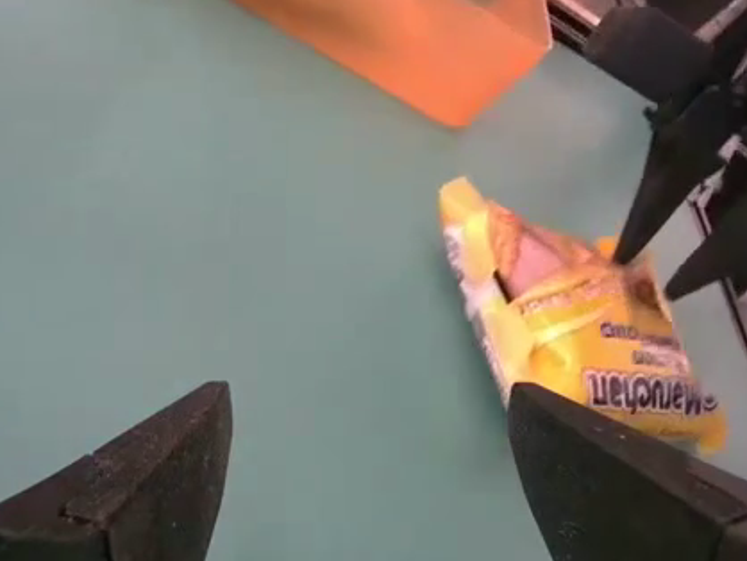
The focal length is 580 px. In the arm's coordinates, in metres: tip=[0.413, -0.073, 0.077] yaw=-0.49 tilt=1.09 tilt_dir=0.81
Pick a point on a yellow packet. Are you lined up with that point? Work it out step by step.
Yellow packet: pixel (578, 334)
Going straight down, the gripper lands at: (240, 517)
Offset right in the picture ≈ 0.108 m
Offset up in the picture ≈ 0.070 m
Picture right, in the arm's axes = (cos(yaw), sin(yaw)) = (cos(-0.49), sin(-0.49)) = (0.882, -0.471)
Picture up, in the arm's axes = (-sin(yaw), cos(yaw)) = (0.471, 0.882)
Move = offset right × picture right + offset up × picture up = 0.108 × (0.882, -0.471) + 0.070 × (0.471, 0.882) = (0.128, 0.011) m
Target = tip + move = (0.413, -0.073) + (0.128, 0.011) = (0.541, -0.062) m
Length of the move = √(0.128² + 0.011²) = 0.128 m
Lined up (within 0.02 m)? 0.128 ≥ 0.02, so no
